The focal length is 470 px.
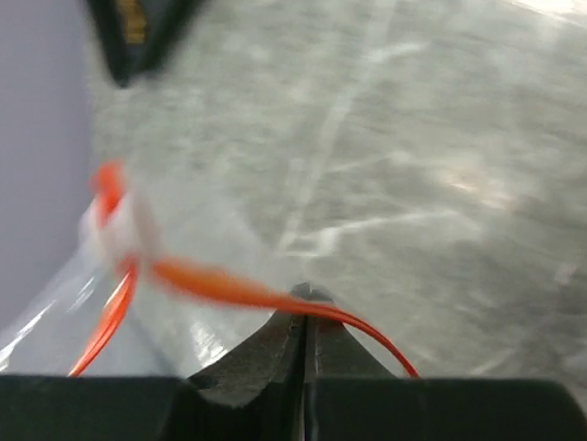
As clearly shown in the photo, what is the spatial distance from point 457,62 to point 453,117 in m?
0.020

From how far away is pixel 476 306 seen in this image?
18.6 centimetres

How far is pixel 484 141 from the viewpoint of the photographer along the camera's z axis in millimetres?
170

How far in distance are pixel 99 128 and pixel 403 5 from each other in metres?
0.419

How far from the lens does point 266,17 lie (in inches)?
10.13

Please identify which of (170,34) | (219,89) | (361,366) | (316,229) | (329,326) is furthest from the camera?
(170,34)

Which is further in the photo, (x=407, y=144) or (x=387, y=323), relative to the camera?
(x=387, y=323)

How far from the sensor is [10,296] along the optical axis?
611mm

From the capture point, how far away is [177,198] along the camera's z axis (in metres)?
0.392

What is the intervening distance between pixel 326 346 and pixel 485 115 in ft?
0.386

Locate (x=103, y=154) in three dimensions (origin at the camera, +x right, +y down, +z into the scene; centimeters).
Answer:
(-20.6, -7.1, 52.5)

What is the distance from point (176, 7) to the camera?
303mm

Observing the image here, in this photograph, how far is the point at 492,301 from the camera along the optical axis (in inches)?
7.05

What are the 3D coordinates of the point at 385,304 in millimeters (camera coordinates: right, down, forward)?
(46, 41, 226)

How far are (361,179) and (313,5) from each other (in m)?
0.087

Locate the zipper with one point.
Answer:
(212, 283)

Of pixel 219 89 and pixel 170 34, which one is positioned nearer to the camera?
pixel 219 89

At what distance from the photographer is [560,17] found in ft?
0.465
